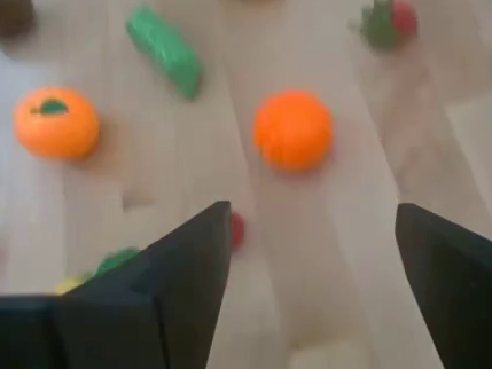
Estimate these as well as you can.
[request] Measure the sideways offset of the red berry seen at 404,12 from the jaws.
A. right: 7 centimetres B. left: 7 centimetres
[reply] A.
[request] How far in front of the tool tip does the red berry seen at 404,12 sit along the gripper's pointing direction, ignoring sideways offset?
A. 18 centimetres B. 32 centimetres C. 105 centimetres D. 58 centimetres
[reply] A.
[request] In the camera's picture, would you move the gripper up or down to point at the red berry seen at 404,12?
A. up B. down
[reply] A.
